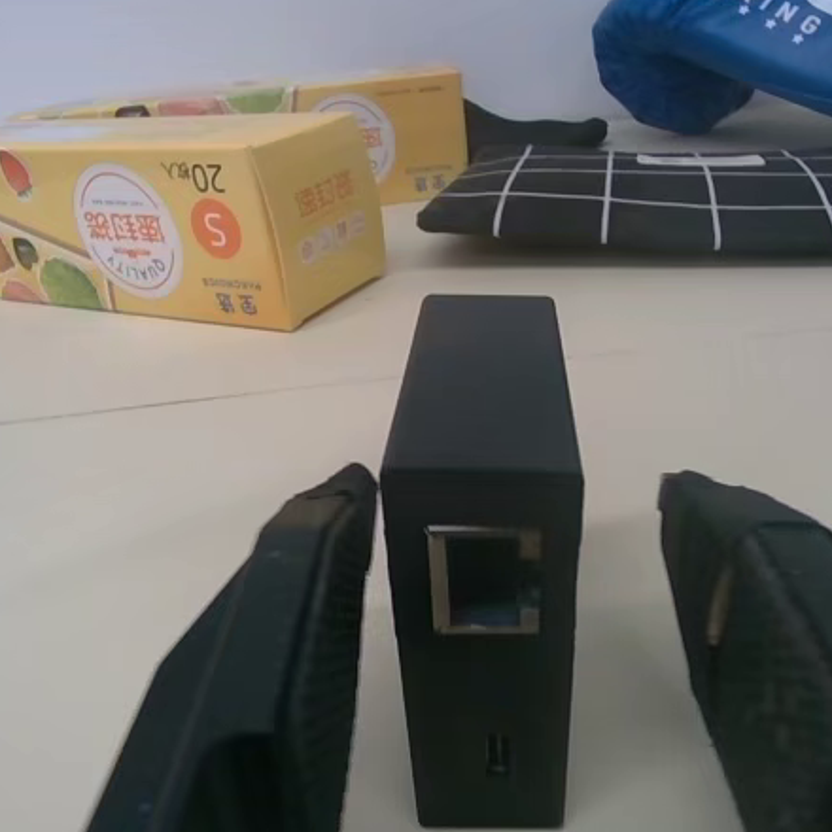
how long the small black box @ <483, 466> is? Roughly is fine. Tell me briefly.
Somewhere around 81mm.
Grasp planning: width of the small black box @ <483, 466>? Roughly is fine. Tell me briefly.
I'd estimate 21mm.
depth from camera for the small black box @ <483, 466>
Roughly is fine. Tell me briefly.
About 80mm from the camera.
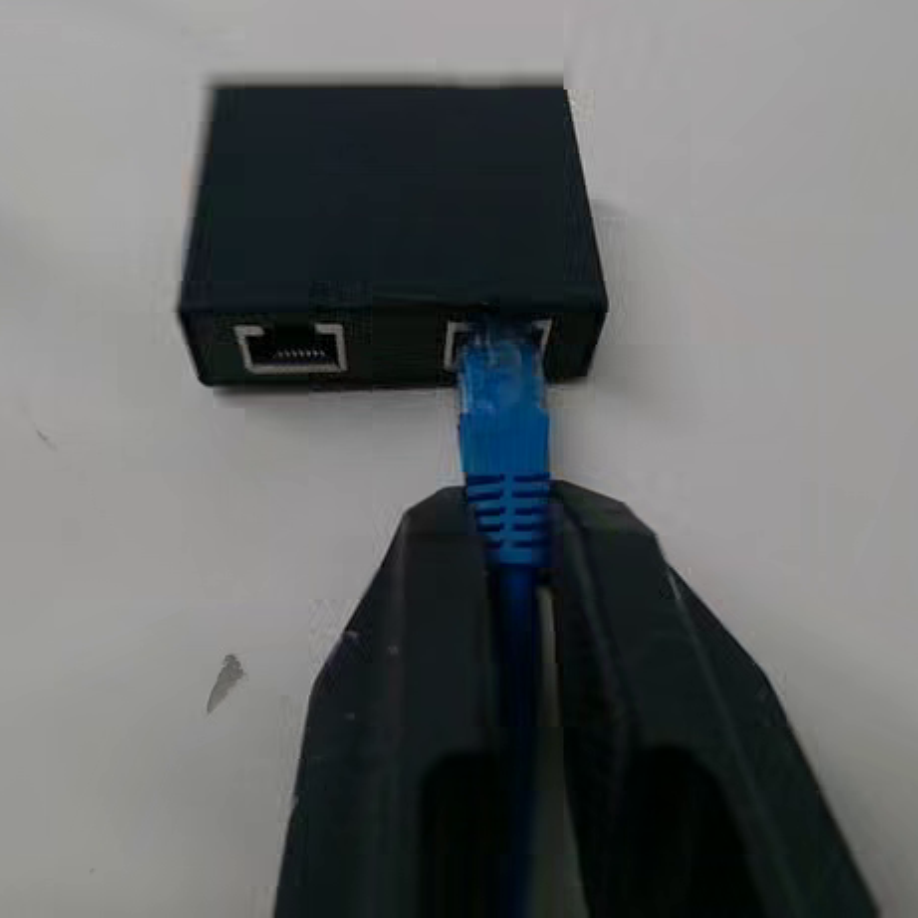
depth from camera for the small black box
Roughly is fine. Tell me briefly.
About 113mm from the camera.
